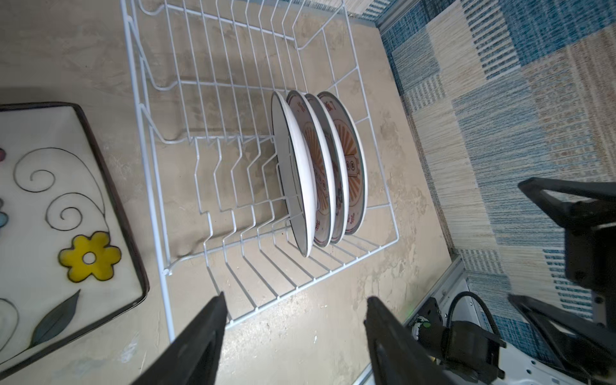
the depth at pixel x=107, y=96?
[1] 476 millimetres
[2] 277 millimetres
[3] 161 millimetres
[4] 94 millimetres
2

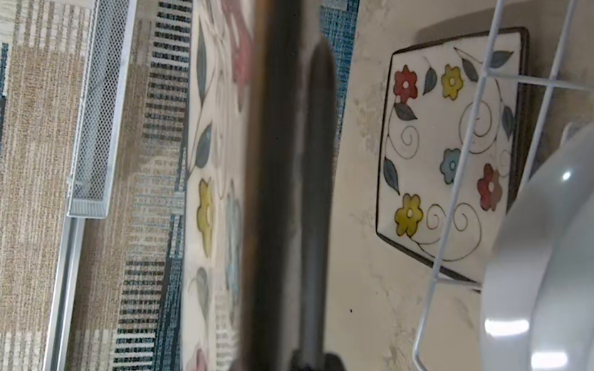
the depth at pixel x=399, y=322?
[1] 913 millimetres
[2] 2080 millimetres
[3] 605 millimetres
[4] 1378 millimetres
3

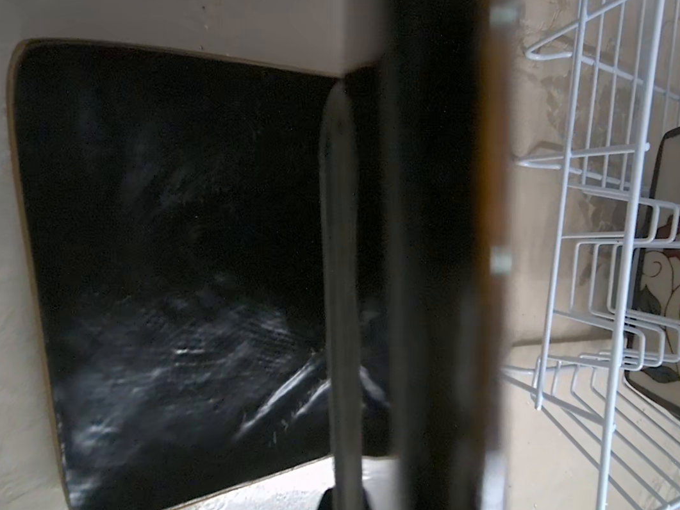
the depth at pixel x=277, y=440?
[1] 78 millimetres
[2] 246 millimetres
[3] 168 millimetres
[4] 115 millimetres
2

